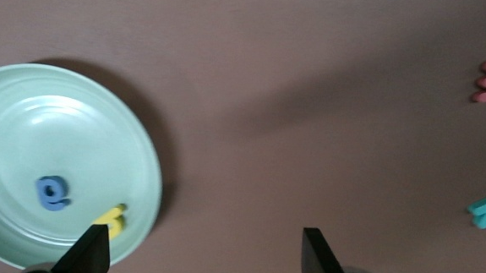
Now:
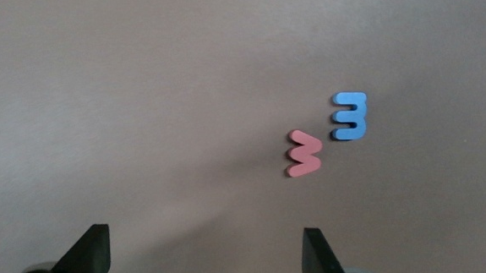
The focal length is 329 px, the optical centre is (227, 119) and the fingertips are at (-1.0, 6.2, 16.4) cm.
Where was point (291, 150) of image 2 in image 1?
[482, 79]
